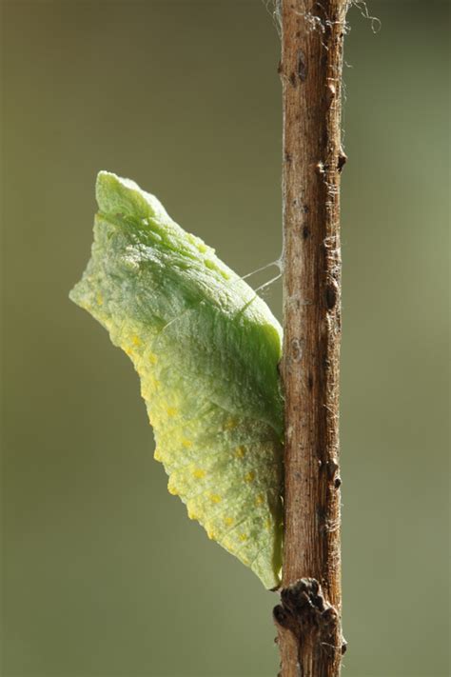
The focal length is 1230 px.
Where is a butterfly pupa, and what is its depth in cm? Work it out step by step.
Pixel: (196, 368)
Edges: (113, 174), (279, 580)
Span in pixels = √((279 − 113)² + (580 − 174)²) = 439 px
Physical span ≈ 2.9 cm
Distance = focal length × physical span / span in pixels = 1230 × 2.9 / 439 = 8.1 cm
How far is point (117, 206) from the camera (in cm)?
8.4
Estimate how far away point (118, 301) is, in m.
0.082
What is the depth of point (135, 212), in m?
0.084
